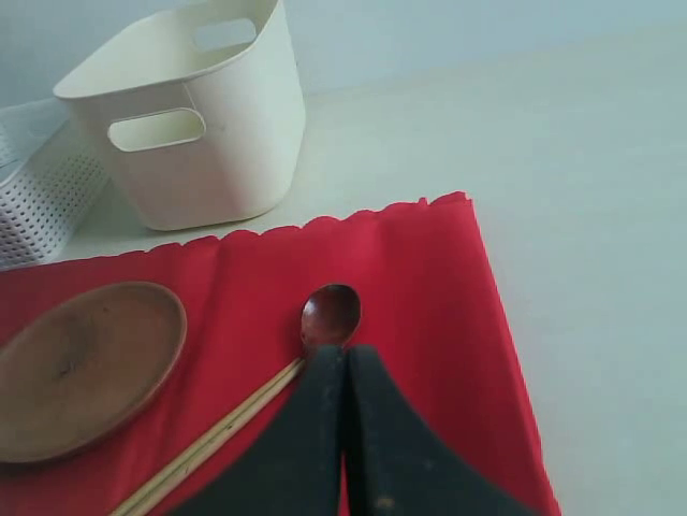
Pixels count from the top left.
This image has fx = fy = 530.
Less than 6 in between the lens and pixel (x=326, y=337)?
No
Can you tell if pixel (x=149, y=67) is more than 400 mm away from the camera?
Yes
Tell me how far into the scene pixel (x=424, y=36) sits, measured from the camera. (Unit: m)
Approx. 0.634 m
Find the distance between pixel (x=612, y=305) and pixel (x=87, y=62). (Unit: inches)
Approx. 18.7 in
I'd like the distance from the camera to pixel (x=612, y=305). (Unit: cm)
Approx. 32.2 cm
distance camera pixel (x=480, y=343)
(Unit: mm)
Approx. 311 mm
